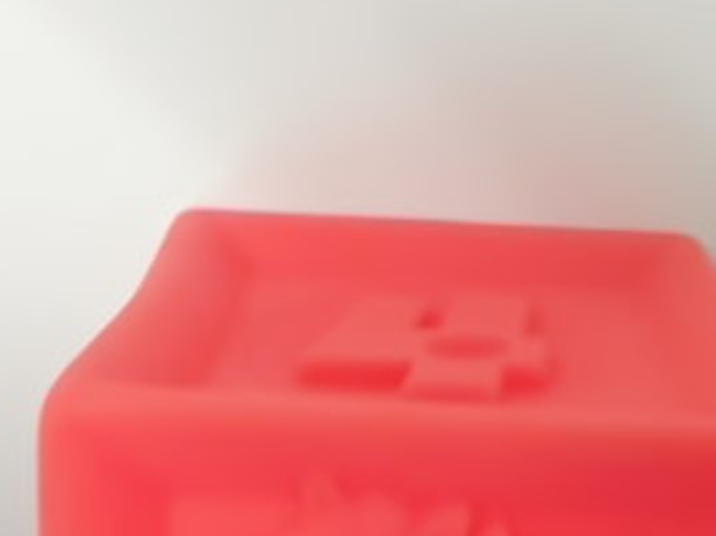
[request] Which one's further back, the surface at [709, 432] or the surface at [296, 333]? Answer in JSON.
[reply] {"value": "surface at [296, 333]"}
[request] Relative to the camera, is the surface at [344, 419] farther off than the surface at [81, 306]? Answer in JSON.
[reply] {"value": false}
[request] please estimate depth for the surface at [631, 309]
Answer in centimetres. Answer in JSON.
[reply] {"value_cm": 11.9}
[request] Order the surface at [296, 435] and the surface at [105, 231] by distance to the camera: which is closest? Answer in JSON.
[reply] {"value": "surface at [296, 435]"}
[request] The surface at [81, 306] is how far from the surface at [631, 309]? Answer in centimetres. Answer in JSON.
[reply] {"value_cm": 5.9}
